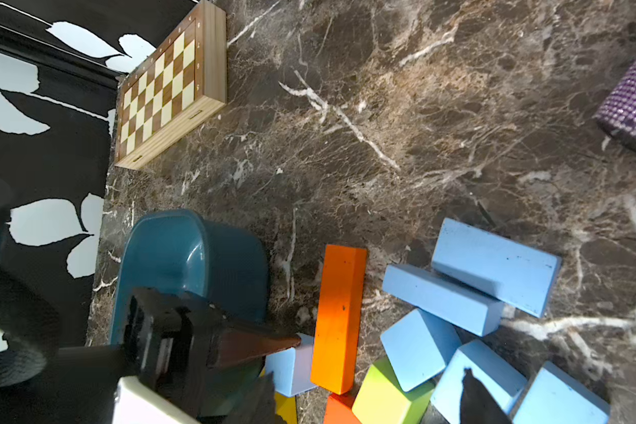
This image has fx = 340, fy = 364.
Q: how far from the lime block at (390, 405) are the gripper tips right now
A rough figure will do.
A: 11 centimetres
